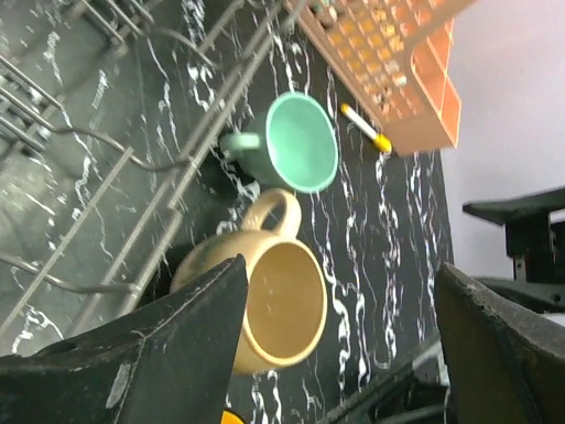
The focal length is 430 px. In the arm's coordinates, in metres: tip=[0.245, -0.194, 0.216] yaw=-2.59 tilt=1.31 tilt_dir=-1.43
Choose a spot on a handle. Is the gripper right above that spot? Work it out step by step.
Handle: at (237, 142)
Going straight down, the gripper lands at: (66, 281)
Gap right in the picture ≈ 0.086 m
Gap up in the picture ≈ 0.106 m
Picture right, in the arm's axes = (cos(yaw), sin(yaw)) = (cos(-2.59), sin(-2.59)) = (-0.852, -0.524)
Picture up, in the arm's axes = (-sin(yaw), cos(yaw)) = (0.524, -0.852)
Move = gap right * picture right + gap up * picture up = 0.086 * (-0.852, -0.524) + 0.106 * (0.524, -0.852) = (-0.018, -0.135) m
Target = tip + move = (0.245, -0.194) + (-0.018, -0.135) = (0.227, -0.329) m
Distance to move = sqrt((-0.018)^2 + (-0.135)^2) = 0.136 m
Lined up (within 0.02 m)? 0.136 >= 0.02, so no
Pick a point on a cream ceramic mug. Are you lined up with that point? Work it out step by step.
Cream ceramic mug: at (286, 302)
Going straight down, the gripper lands at: (66, 281)
Gap right in the picture ≈ 0.136 m
Gap up in the picture ≈ -0.011 m
Picture right, in the arm's axes = (cos(yaw), sin(yaw)) = (cos(-2.59), sin(-2.59)) = (-0.852, -0.524)
Picture up, in the arm's axes = (-sin(yaw), cos(yaw)) = (0.524, -0.852)
Move = gap right * picture right + gap up * picture up = 0.136 * (-0.852, -0.524) + (-0.011) * (0.524, -0.852) = (-0.122, -0.062) m
Target = tip + move = (0.245, -0.194) + (-0.122, -0.062) = (0.123, -0.256) m
Distance to move = sqrt((-0.122)^2 + (-0.062)^2) = 0.137 m
Lined up (within 0.02 m)? 0.137 >= 0.02, so no
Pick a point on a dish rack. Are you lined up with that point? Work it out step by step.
Dish rack: at (381, 10)
Going straight down, the gripper lands at: (66, 281)
Gap right in the picture ≈ 0.226 m
Gap up in the picture ≈ 0.289 m
Picture right, in the arm's axes = (cos(yaw), sin(yaw)) = (cos(-2.59), sin(-2.59)) = (-0.852, -0.524)
Picture up, in the arm's axes = (-sin(yaw), cos(yaw)) = (0.524, -0.852)
Move = gap right * picture right + gap up * picture up = 0.226 * (-0.852, -0.524) + 0.289 * (0.524, -0.852) = (-0.041, -0.365) m
Target = tip + move = (0.245, -0.194) + (-0.041, -0.365) = (0.204, -0.559) m
Distance to move = sqrt((-0.041)^2 + (-0.365)^2) = 0.367 m
Lined up (within 0.02 m)? 0.367 >= 0.02, so no
